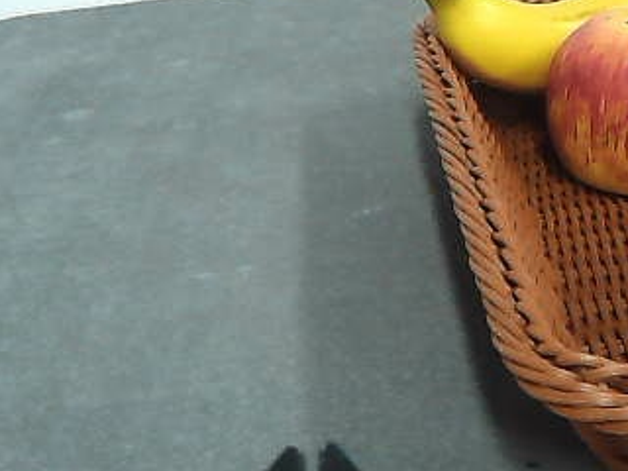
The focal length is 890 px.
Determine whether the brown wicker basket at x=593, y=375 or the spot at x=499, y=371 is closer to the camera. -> The brown wicker basket at x=593, y=375.
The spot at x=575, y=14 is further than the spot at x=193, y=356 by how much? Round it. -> 0.06 m.
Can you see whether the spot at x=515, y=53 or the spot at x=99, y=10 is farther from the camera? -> The spot at x=99, y=10.
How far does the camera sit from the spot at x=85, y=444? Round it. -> 0.30 m.
